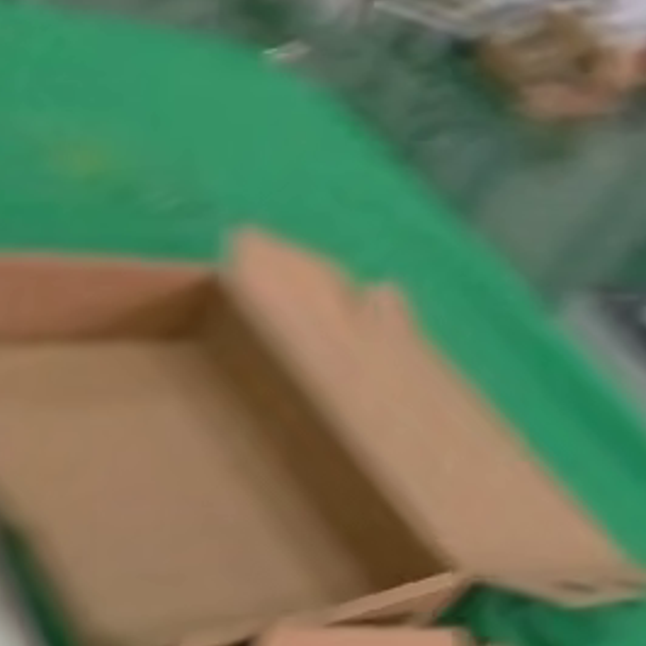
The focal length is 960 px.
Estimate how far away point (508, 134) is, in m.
4.370
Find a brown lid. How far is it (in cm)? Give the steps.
Location: (443, 452)
Endpoints: (248, 234), (580, 605)
Size in pixels = √((580 - 248)² + (605 - 234)²) = 498 px
Actual size ≈ 31.2 cm
Distance from the camera = focal length × actual size / size in pixels = 960 × 31.2 / 498 = 60.1 cm
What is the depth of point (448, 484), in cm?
56.6
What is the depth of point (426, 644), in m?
0.436
